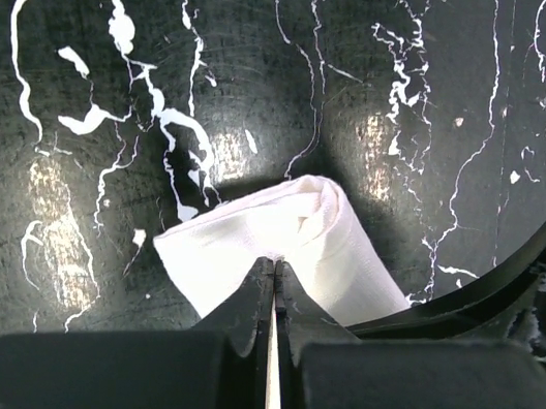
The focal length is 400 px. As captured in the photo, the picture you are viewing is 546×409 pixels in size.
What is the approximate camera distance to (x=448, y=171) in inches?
7.72

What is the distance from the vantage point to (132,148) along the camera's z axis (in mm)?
155

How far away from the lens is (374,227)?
19.1 centimetres

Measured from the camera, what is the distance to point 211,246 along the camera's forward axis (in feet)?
0.530

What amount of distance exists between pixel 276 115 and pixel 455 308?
0.099 meters

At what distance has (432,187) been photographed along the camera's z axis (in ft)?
0.641

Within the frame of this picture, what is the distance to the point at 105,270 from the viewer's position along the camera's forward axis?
0.162 metres

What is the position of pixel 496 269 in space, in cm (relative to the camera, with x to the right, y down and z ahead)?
(7.2, 2.1, 12.7)

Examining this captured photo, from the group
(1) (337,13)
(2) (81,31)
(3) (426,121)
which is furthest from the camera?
(3) (426,121)

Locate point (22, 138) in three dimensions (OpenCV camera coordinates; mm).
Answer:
(-88, -23, 144)

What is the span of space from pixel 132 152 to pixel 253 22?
0.068m

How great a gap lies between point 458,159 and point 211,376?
187 mm

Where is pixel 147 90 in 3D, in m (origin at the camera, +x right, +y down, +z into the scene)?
(-0.047, -0.042, 0.152)

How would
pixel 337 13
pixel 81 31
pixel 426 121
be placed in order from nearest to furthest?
pixel 81 31
pixel 337 13
pixel 426 121

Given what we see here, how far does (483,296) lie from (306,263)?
66 mm

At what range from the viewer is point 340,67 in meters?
0.170

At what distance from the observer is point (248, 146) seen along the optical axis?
0.546ft

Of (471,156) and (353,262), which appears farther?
(471,156)

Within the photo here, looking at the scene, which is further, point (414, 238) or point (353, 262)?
point (414, 238)

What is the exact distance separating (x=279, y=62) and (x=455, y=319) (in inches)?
4.53

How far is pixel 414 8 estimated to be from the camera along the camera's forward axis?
0.173 meters

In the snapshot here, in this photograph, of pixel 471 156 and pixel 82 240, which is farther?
pixel 471 156

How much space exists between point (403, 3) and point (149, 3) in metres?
0.104
